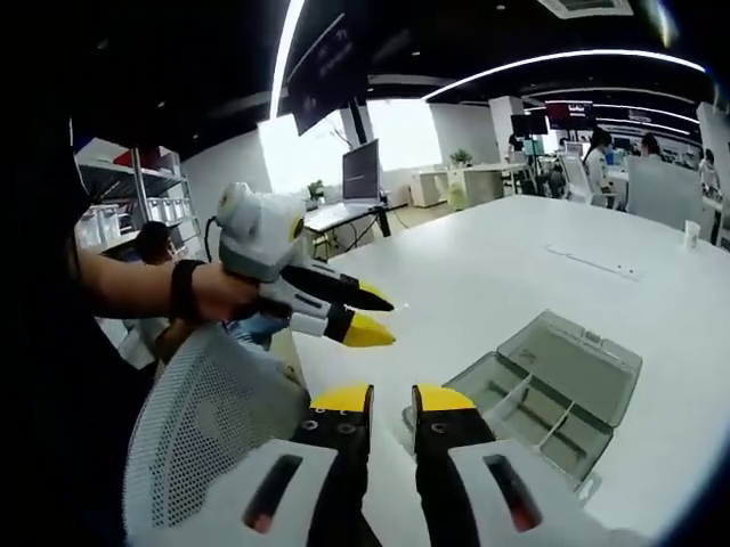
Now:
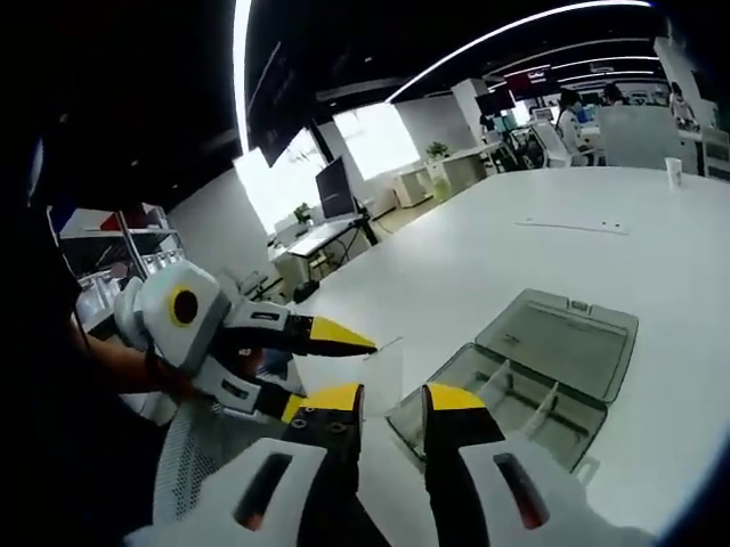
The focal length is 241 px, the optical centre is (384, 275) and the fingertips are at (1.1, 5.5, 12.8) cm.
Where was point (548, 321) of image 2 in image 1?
[563, 346]
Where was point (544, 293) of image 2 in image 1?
[562, 318]
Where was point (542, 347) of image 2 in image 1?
[557, 367]
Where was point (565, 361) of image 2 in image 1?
[577, 384]
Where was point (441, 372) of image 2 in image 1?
[464, 375]
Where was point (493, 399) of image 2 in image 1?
[506, 410]
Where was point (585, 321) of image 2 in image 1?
[595, 353]
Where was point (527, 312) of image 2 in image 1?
[544, 334]
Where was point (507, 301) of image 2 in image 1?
[527, 319]
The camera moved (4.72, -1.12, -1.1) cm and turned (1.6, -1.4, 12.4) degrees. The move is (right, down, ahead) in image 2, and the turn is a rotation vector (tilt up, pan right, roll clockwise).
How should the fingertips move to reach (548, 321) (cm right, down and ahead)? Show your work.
Same point in image 1: (563, 346)
Lens distortion: too large to triangulate
Depth ≈ 22.4 cm
Right of the camera ≈ 18.6 cm
Down from the camera ≈ 5.3 cm
Offset = (right, down, depth) - fingertips = (18.6, 5.3, 22.4) - (1.1, 5.5, 12.8) = (17.5, -0.2, 9.6) cm
Between the fingers? no
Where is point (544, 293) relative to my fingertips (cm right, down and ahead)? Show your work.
Same point in image 1: (562, 318)
Lens distortion: too large to triangulate
Depth ≈ 25.6 cm
Right of the camera ≈ 20.4 cm
Down from the camera ≈ 2.3 cm
Offset = (right, down, depth) - fingertips = (20.4, 2.3, 25.6) - (1.1, 5.5, 12.8) = (19.3, -3.2, 12.8) cm
Between the fingers? no
